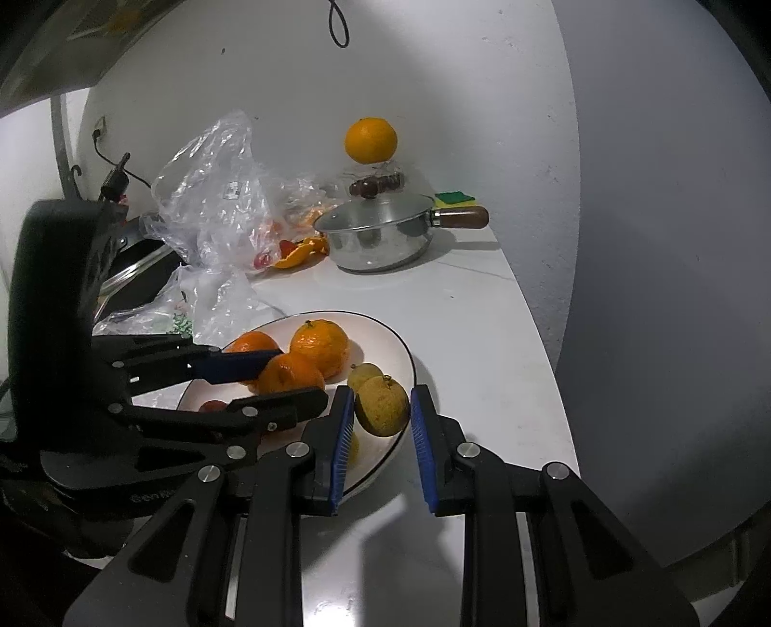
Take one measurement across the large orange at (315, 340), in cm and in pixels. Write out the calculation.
True size ≈ 4.1 cm
Edges: (299, 328), (345, 362)
Size in the image = √((345 - 299)² + (362 - 328)²) = 57 px
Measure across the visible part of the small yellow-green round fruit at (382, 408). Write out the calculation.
True size ≈ 2.6 cm
Edges: (382, 375), (382, 436)
Size in the image = 436 - 375 = 61 px
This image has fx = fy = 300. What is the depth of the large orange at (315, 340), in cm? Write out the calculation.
Depth = focal length × true size / size in the image = 300 × 4.1 / 57 = 21.6 cm
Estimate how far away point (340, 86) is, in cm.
49.1
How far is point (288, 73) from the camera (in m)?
0.48
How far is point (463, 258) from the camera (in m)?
0.36
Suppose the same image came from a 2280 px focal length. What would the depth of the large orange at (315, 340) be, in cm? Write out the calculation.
Depth = focal length × true size / size in the image = 2280 × 4.1 / 57 = 164.0 cm
